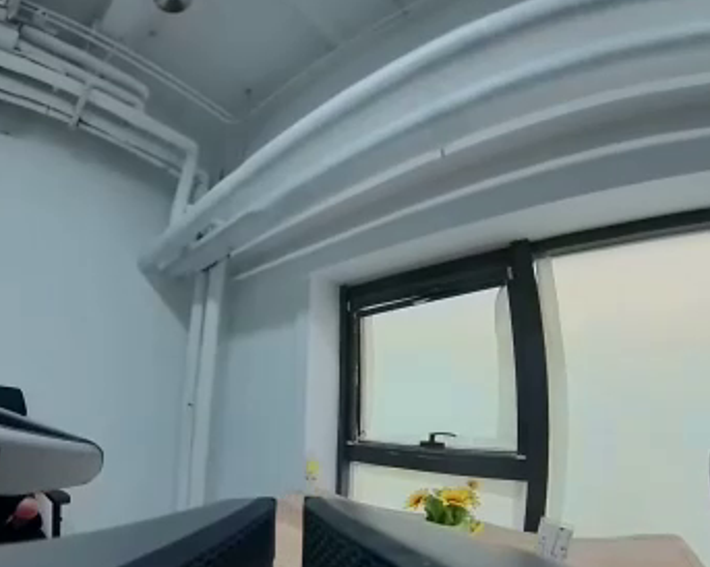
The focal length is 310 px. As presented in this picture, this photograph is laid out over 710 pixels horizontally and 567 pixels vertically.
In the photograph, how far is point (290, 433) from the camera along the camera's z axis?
4.343 ft

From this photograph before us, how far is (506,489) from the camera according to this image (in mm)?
1065

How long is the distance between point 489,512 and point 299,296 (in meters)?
1.331

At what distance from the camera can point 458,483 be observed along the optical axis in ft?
3.817

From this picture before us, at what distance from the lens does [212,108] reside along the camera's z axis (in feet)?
6.361

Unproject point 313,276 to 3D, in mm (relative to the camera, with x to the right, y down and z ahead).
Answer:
(-208, -40, 1594)

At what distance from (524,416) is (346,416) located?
834mm

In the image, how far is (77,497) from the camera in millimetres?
1027

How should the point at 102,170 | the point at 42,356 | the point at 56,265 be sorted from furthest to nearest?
the point at 102,170 → the point at 56,265 → the point at 42,356

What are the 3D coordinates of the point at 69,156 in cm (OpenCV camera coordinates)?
(-180.1, -95.0, 151.4)

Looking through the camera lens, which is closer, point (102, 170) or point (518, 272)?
point (518, 272)

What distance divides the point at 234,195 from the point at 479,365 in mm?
1272

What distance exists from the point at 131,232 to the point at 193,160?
65.0 cm

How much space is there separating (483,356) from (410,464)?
57.8cm

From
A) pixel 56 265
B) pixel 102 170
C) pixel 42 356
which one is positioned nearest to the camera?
pixel 42 356

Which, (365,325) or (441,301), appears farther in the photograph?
(365,325)

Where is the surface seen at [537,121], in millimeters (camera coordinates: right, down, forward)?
(630, -565, 1007)

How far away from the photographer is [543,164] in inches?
42.72

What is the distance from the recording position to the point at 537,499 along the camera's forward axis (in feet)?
3.031

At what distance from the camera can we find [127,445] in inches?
54.13

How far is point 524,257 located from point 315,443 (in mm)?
1215

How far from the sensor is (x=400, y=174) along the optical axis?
129.6cm

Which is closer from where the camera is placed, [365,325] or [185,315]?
[365,325]
